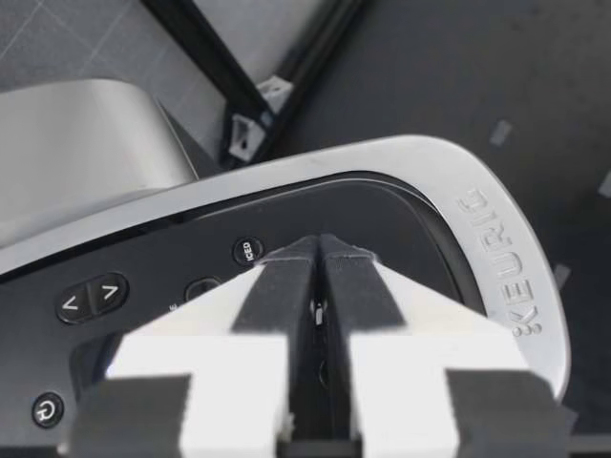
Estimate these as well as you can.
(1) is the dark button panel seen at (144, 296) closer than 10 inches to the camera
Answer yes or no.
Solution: yes
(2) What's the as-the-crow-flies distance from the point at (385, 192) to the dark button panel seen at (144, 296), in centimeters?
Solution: 7.2
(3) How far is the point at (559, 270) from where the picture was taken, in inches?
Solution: 16.6
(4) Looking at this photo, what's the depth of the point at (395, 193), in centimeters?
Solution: 17.0
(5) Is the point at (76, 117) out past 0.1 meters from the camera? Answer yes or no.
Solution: yes
